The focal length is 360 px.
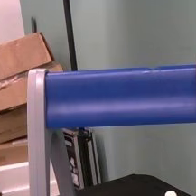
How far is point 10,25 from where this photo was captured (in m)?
2.552

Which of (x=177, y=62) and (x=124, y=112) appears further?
(x=177, y=62)

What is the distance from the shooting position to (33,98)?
1.420 feet

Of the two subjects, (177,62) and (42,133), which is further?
(177,62)

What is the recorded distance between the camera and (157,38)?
1151 mm

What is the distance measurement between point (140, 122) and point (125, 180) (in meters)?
0.391

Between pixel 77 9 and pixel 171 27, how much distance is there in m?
0.708

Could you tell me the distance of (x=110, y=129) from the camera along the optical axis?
5.274 ft

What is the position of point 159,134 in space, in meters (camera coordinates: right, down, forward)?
(0.218, 0.128, 1.241)

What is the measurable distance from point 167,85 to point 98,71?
8.5 cm

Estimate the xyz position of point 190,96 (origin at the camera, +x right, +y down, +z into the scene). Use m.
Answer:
(0.107, -0.002, 0.401)

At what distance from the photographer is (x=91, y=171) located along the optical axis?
1686 mm

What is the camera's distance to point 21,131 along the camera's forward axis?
176.2 centimetres

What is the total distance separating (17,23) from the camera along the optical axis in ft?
8.413

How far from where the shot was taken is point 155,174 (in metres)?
1.311

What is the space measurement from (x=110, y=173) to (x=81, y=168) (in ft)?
0.602

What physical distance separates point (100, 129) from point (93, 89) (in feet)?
4.225

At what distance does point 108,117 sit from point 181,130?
0.747 meters

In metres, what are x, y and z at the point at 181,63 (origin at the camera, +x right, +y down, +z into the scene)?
(0.250, -0.103, 1.060)

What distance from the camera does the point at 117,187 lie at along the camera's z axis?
0.742 meters
